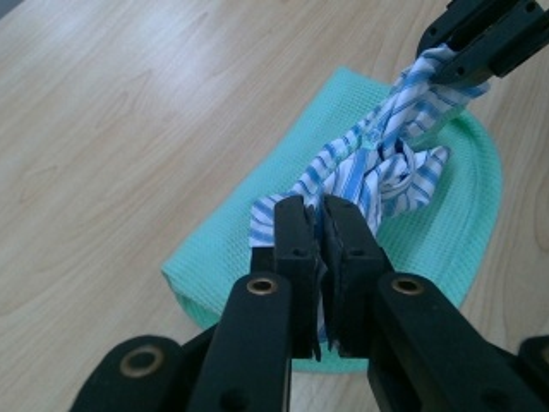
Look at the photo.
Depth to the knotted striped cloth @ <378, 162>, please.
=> 14.9 centimetres
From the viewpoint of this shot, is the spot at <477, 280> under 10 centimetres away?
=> No
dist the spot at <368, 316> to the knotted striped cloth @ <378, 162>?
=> 8.6 centimetres
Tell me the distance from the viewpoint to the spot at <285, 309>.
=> 6.5 centimetres
